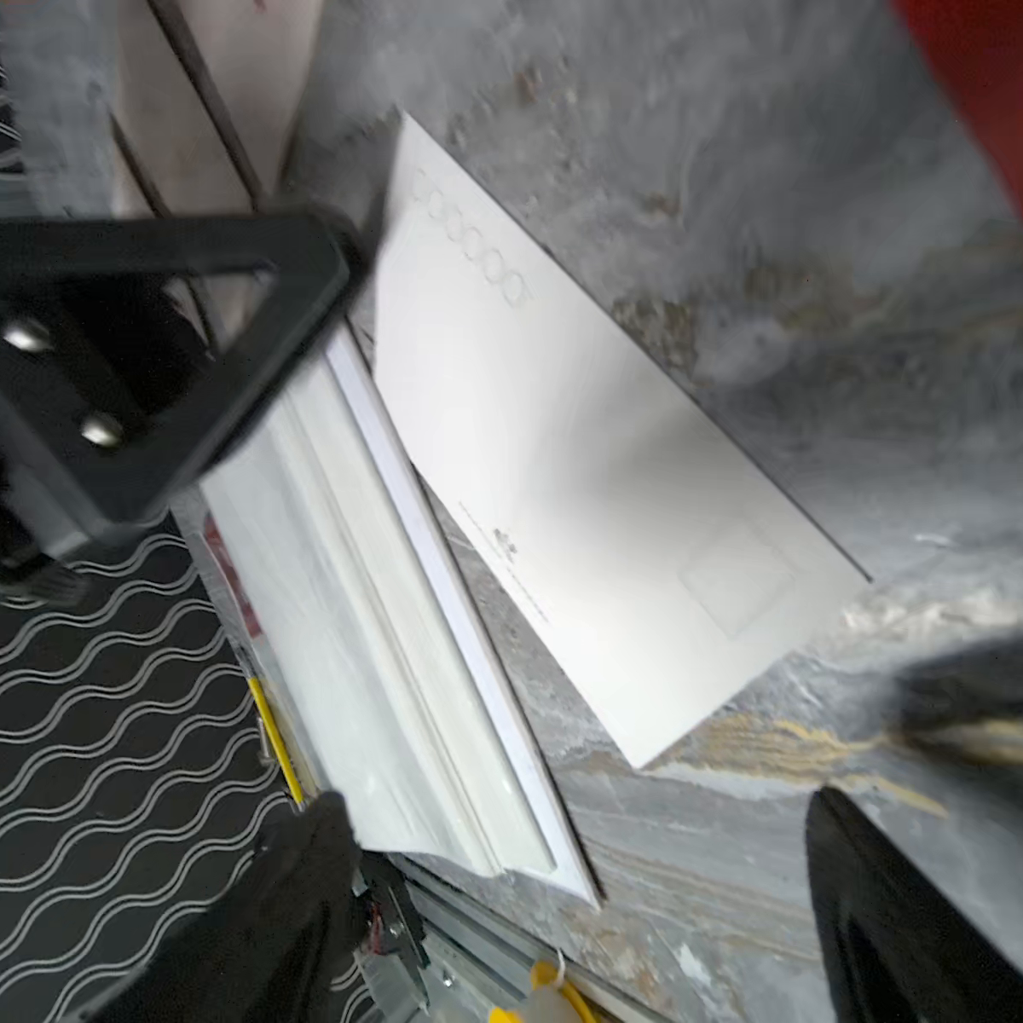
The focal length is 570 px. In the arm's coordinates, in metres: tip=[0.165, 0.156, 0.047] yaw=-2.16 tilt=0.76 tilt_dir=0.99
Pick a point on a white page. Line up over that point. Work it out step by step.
White page: pixel (667, 569)
Where the gripper would land: (732, 677)
Offset right in the picture ≈ -0.018 m
Offset up in the picture ≈ 0.017 m
Picture right, in the arm's axes = (cos(yaw), sin(yaw)) = (cos(-2.16), sin(-2.16)) = (-0.556, -0.831)
Picture up, in the arm's axes = (-sin(yaw), cos(yaw)) = (0.831, -0.556)
Move = offset right * picture right + offset up * picture up = -0.018 * (-0.556, -0.831) + 0.017 * (0.831, -0.556) = (0.024, 0.006) m
New position = tip + move = (0.165, 0.156) + (0.024, 0.006) = (0.189, 0.162) m
Length of the move = sqrt(0.024^2 + 0.006^2) = 0.025 m
Lined up already (within 0.02 m)? 0.025 >= 0.02, so no
